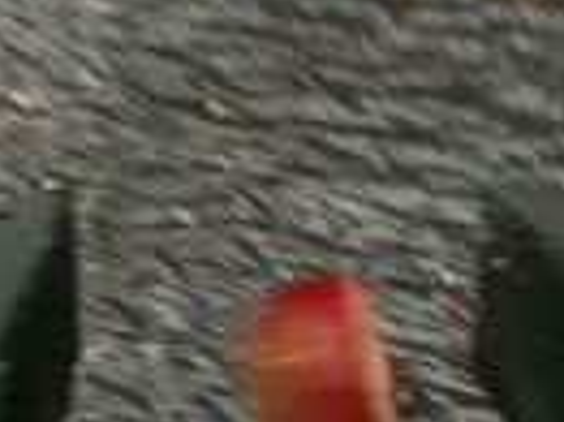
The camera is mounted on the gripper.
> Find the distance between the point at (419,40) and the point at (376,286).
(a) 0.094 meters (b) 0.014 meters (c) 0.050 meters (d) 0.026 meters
(c) 0.050 meters
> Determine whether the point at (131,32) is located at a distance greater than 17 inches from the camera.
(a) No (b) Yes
(a) No
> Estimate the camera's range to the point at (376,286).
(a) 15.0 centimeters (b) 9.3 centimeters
(a) 15.0 centimeters
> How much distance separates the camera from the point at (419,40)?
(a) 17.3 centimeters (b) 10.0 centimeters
(a) 17.3 centimeters
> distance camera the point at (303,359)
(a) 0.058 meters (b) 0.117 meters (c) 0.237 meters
(b) 0.117 meters
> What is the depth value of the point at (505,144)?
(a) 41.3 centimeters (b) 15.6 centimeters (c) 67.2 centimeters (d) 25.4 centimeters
(b) 15.6 centimeters
